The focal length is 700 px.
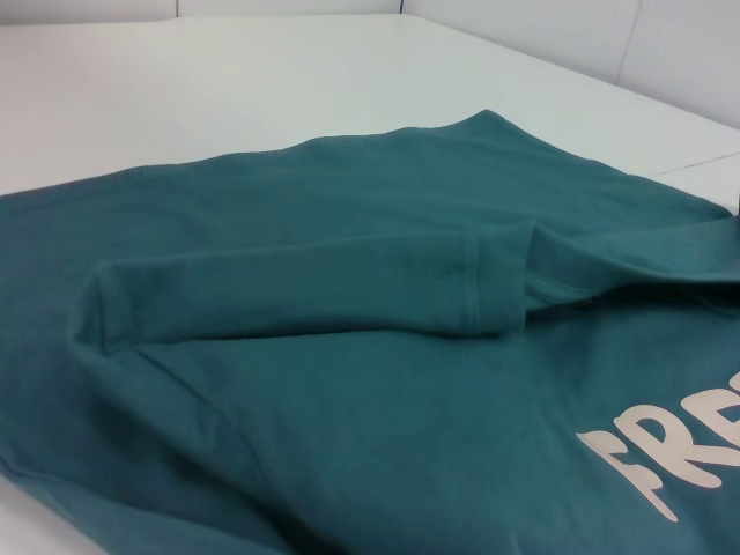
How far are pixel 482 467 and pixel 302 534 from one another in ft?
0.253

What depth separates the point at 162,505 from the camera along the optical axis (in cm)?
24.8

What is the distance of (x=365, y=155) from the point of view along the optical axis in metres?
0.555

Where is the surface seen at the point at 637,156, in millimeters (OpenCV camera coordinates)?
(254, -117, 656)

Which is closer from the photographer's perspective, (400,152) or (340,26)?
(400,152)

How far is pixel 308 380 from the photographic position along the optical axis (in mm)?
313

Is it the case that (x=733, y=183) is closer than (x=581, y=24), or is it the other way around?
(x=733, y=183)

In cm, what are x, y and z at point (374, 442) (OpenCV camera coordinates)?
(0.5, 6.5, 28.5)

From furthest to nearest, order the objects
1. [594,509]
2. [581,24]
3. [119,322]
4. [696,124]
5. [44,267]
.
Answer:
[581,24], [696,124], [44,267], [119,322], [594,509]

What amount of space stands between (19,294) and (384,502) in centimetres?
20.4

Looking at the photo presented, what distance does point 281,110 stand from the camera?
25.25 inches

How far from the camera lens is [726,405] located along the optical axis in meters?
0.337

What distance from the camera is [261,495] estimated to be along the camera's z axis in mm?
256

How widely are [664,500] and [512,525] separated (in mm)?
68

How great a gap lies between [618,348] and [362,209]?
188mm

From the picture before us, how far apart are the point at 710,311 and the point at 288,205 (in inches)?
10.44

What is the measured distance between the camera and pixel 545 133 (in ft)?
2.236

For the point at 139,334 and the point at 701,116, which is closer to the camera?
the point at 139,334

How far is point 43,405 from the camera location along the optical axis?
0.922 ft

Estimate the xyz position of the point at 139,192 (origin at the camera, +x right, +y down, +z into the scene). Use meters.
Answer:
(-0.144, -0.058, 0.457)

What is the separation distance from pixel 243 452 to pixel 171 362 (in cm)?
6.1

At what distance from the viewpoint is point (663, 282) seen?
1.330ft

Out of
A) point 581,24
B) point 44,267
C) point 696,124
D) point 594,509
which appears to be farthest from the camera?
point 581,24
